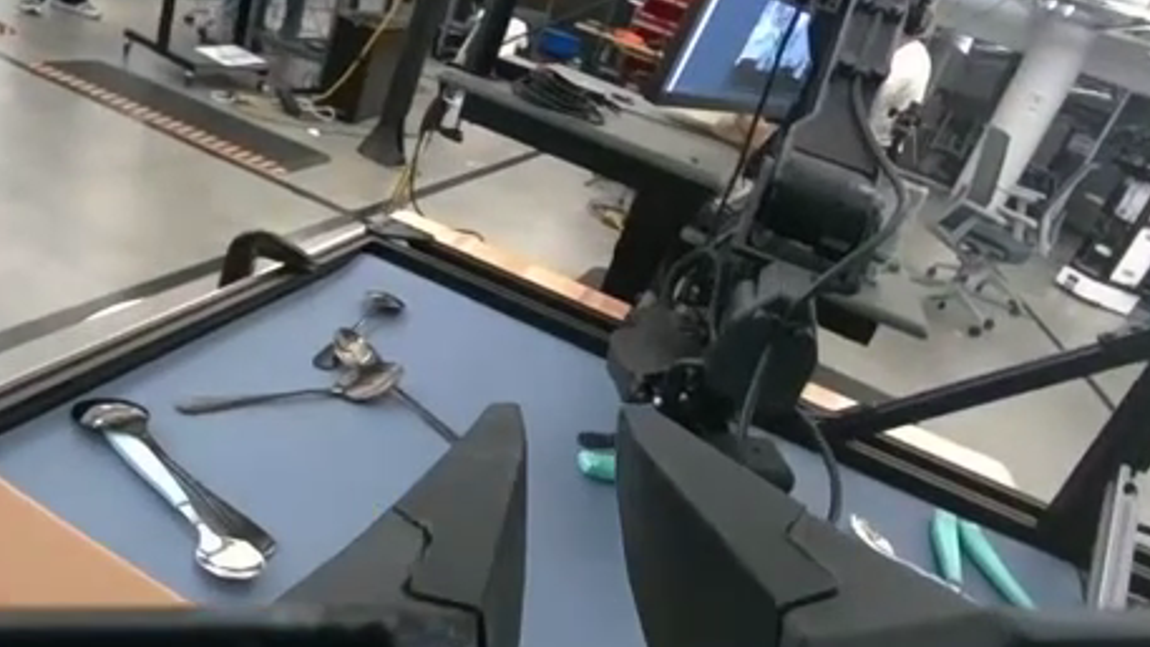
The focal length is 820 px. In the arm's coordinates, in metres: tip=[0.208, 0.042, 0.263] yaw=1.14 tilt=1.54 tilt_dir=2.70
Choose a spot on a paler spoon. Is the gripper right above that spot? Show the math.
Paler spoon: pixel (227, 555)
Going straight down, the gripper lands: below the picture
Offset right in the picture ≈ -0.074 m
Offset up in the picture ≈ 0.253 m
Picture right, in the arm's axes = (cos(yaw), sin(yaw)) = (cos(1.14), sin(1.14)) = (0.418, 0.909)
Picture up, in the arm's axes = (-sin(yaw), cos(yaw)) = (-0.909, 0.418)
Move = offset right · picture right + offset up · picture up = -0.074 · (0.418, 0.909) + 0.253 · (-0.909, 0.418) = (-0.261, 0.038) m
Target = tip + move = (0.208, 0.042) + (-0.261, 0.038) = (-0.053, 0.080) m
Distance to move = √((-0.261)² + 0.038²) = 0.264 m
Lined up (within 0.02 m)? 0.264 ≥ 0.02, so no
